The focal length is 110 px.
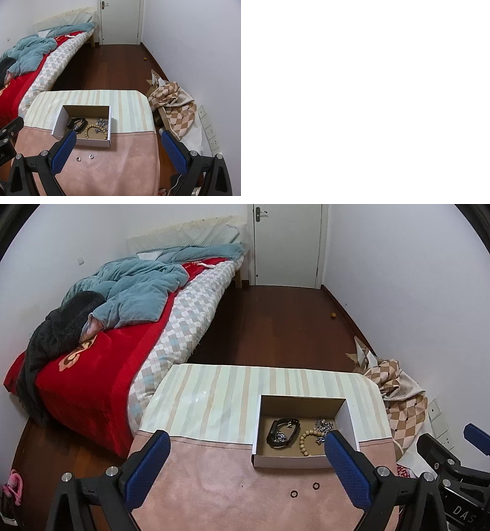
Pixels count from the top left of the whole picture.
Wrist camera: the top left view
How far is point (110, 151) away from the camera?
310mm

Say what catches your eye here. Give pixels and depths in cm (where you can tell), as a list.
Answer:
- silver chain [102,122]
- striped cloth [92,99]: 45.9 cm
- white cardboard box [83,141]: 27.7 cm
- pink mat [102,169]: 26.6 cm
- wooden bead bracelet [95,131]
- black band [76,122]

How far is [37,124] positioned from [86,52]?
6.088 ft

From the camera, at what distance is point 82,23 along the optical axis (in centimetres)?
158.5

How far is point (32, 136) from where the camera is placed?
30.6 cm

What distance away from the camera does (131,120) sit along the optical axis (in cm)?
39.2

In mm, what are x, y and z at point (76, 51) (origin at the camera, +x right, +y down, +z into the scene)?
(-506, -543, 1069)

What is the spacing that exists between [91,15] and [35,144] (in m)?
2.20

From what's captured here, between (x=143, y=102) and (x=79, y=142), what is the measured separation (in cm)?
29.3

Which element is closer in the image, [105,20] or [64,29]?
[64,29]

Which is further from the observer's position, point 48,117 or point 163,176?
point 163,176

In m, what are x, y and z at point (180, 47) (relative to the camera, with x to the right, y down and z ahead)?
(0.603, -0.515, 0.844)

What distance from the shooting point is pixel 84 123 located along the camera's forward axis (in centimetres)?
36.0

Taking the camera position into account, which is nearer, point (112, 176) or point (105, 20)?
point (112, 176)

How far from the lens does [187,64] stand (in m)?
0.80

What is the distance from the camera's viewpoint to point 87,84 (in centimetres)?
123.2

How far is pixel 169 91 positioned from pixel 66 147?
77.0 cm

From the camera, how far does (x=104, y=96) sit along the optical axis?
472 mm
